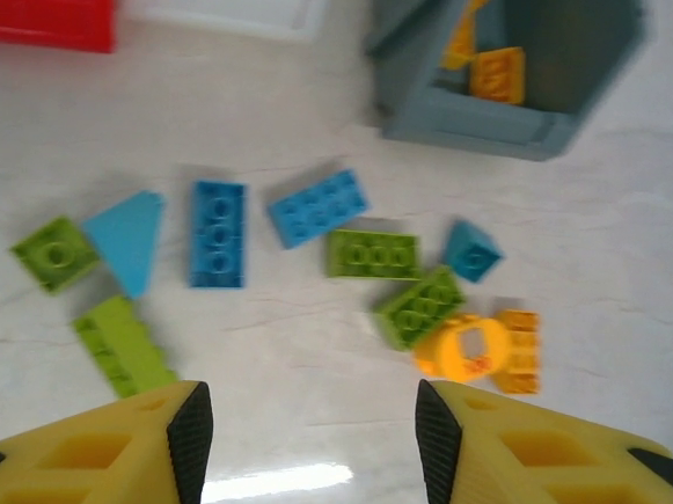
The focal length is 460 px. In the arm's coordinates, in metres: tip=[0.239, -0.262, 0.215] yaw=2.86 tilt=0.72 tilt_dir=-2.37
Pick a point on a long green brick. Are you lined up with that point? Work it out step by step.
Long green brick: pixel (123, 345)
Spot straight below the gripper: (180, 339)
Gap right in the image ~ -0.032 m
Gap up in the image ~ 0.000 m
Image right, in the arm's axes = (cos(yaw), sin(yaw)) = (cos(2.86), sin(2.86)) = (-0.961, 0.278)
Image up, in the arm's axes = (-sin(yaw), cos(yaw)) = (-0.278, -0.961)
Move = gap right * image right + gap up * image up = -0.032 * (-0.961, 0.278) + 0.000 * (-0.278, -0.961) = (0.031, -0.009) m
New position = tip + move = (0.239, -0.262) + (0.031, -0.009) = (0.270, -0.271) m
Distance to move = sqrt(0.031**2 + (-0.009)**2) = 0.032 m
Lined up (within 0.02 m)? 0.032 >= 0.02, so no
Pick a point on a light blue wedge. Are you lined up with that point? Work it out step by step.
Light blue wedge: pixel (125, 238)
Spot straight below the gripper: (180, 339)
Gap right in the image ~ -0.034 m
Gap up in the image ~ 0.056 m
Image right, in the arm's axes = (cos(yaw), sin(yaw)) = (cos(2.86), sin(2.86)) = (-0.961, 0.278)
Image up, in the arm's axes = (-sin(yaw), cos(yaw)) = (-0.278, -0.961)
Move = gap right * image right + gap up * image up = -0.034 * (-0.961, 0.278) + 0.056 * (-0.278, -0.961) = (0.017, -0.063) m
New position = tip + move = (0.239, -0.262) + (0.017, -0.063) = (0.256, -0.325) m
Distance to move = sqrt(0.017**2 + (-0.063)**2) = 0.065 m
Lined up (within 0.02 m)? 0.065 >= 0.02, so no
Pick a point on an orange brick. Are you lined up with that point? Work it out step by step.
Orange brick: pixel (517, 352)
Spot straight below the gripper: (180, 339)
Gap right in the image ~ 0.246 m
Gap up in the image ~ -0.017 m
Image right, in the arm's axes = (cos(yaw), sin(yaw)) = (cos(2.86), sin(2.86)) = (-0.961, 0.278)
Image up, in the arm's axes = (-sin(yaw), cos(yaw)) = (-0.278, -0.961)
Move = gap right * image right + gap up * image up = 0.246 * (-0.961, 0.278) + (-0.017) * (-0.278, -0.961) = (-0.232, 0.085) m
New position = tip + move = (0.239, -0.262) + (-0.232, 0.085) = (0.007, -0.177) m
Distance to move = sqrt((-0.232)**2 + 0.085**2) = 0.247 m
Lined up (within 0.02 m)? 0.247 >= 0.02, so no
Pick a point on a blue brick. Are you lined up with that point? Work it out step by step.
Blue brick: pixel (218, 233)
Spot straight below the gripper: (180, 339)
Gap right in the image ~ 0.017 m
Gap up in the image ~ 0.062 m
Image right, in the arm's axes = (cos(yaw), sin(yaw)) = (cos(2.86), sin(2.86)) = (-0.961, 0.278)
Image up, in the arm's axes = (-sin(yaw), cos(yaw)) = (-0.278, -0.961)
Move = gap right * image right + gap up * image up = 0.017 * (-0.961, 0.278) + 0.062 * (-0.278, -0.961) = (-0.034, -0.055) m
New position = tip + move = (0.239, -0.262) + (-0.034, -0.055) = (0.205, -0.317) m
Distance to move = sqrt((-0.034)**2 + (-0.055)**2) = 0.065 m
Lined up (within 0.02 m)? 0.065 >= 0.02, so no
